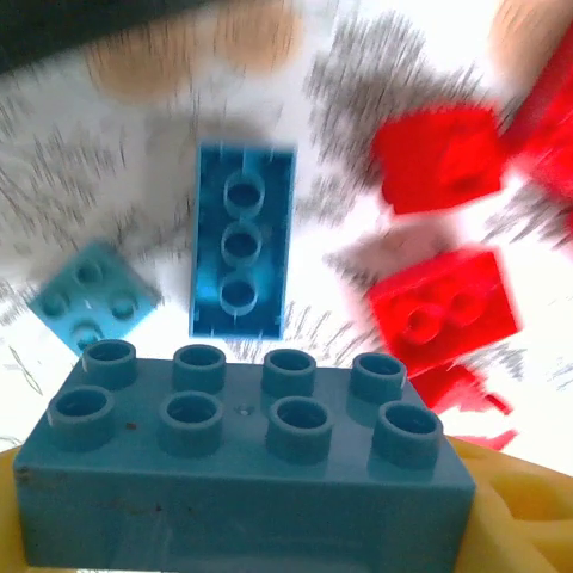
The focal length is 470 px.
If the long blue brick seen at 242,239 were shoved sideways into the small pale-blue brick seen at 96,305, which side of the long blue brick seen at 242,239 would take the hit, right or left, as the camera sees it?
A) right
B) left
B) left
Would it be false to say the long blue brick seen at 242,239 is to the left of the small pale-blue brick seen at 96,305 from the camera's view?
A) no
B) yes
B) yes
